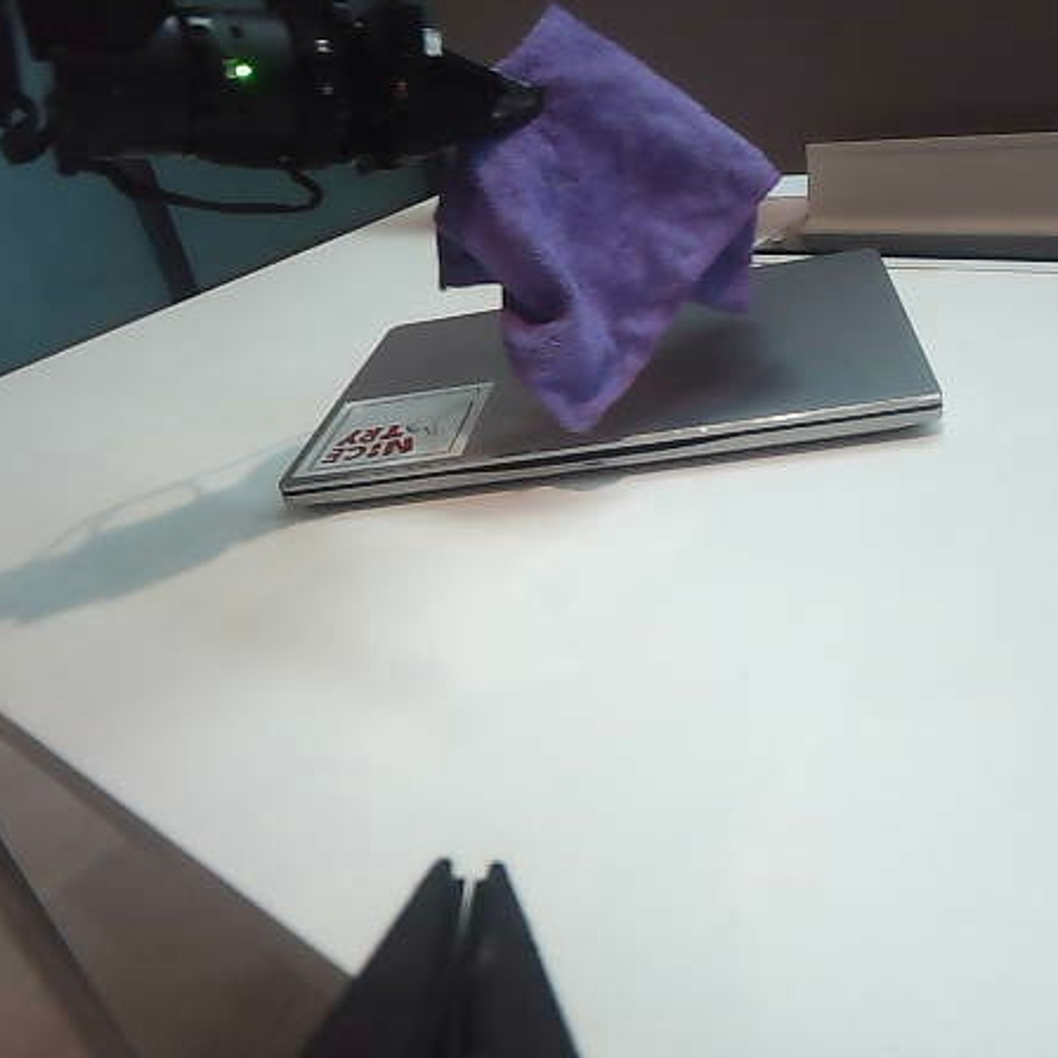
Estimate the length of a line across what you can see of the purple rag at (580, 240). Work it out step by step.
Real span: about 14.4 cm
Edges: (506, 338), (691, 97)
Apparent span = sqrt((691 - 506)^2 + (338 - 97)^2) = 304 px
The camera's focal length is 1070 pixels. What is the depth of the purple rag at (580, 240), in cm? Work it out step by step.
Depth = focal length * real span / apparent span = 1070 * 14.4 / 304 = 50.7 cm
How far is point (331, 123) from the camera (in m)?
0.430
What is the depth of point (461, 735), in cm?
36.8
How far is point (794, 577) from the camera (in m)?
0.411
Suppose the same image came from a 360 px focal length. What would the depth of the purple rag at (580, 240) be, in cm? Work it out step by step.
Depth = focal length * real span / apparent span = 360 * 14.4 / 304 = 17.1 cm
